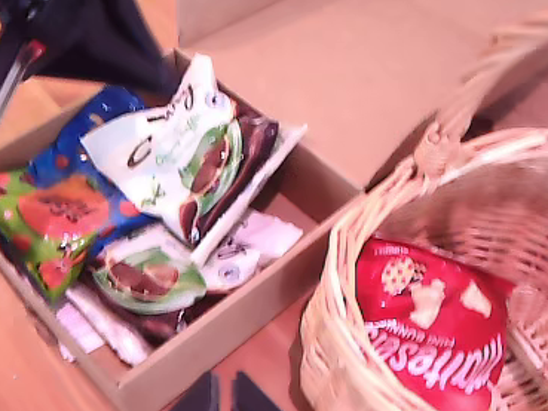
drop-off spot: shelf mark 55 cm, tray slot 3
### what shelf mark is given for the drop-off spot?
the shelf mark is 55 cm.

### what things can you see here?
there's an open cardboard box with several colorful snack bags, a woven basket with a red maltesers bag in it, and some dark gripper parts at the edges.

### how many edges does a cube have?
twelve edges

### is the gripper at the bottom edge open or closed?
it looks slightly open, with a gap between its two dark tips.

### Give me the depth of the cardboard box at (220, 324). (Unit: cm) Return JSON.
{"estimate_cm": 38.7}

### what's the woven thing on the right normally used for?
it's normally used for carrying or storing things.

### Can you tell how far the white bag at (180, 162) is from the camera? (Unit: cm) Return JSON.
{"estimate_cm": 44.7}

